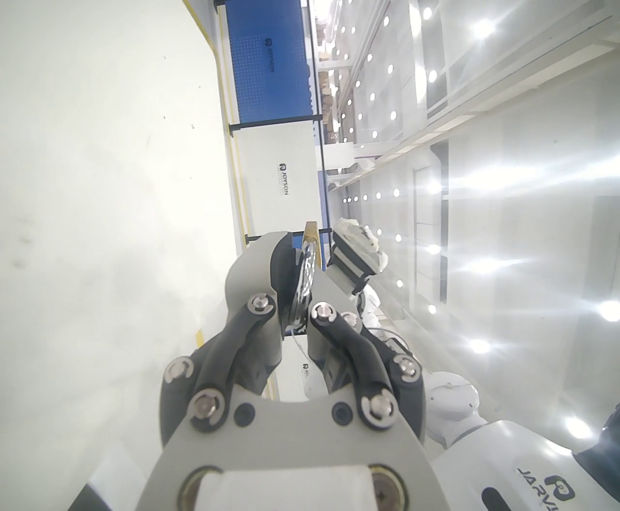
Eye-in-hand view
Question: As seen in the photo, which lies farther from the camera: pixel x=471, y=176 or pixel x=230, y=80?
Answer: pixel x=471, y=176

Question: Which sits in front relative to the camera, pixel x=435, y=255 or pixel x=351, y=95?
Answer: pixel x=435, y=255

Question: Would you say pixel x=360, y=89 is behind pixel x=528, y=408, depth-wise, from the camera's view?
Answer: yes

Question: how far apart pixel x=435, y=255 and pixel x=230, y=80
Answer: approximately 14 feet

